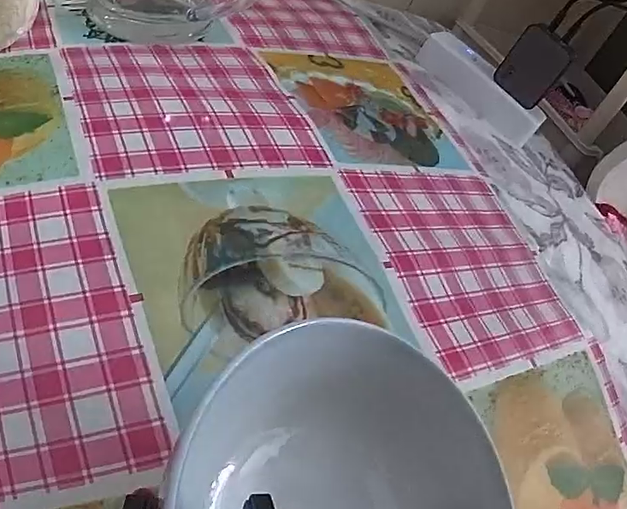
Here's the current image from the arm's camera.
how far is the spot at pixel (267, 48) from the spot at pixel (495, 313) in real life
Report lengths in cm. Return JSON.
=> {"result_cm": 22.6}
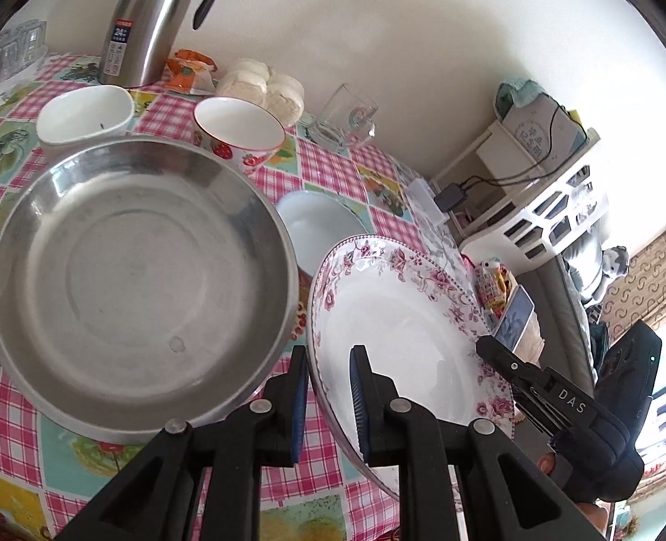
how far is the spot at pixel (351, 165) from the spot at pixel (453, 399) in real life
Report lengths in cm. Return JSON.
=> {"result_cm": 43.6}
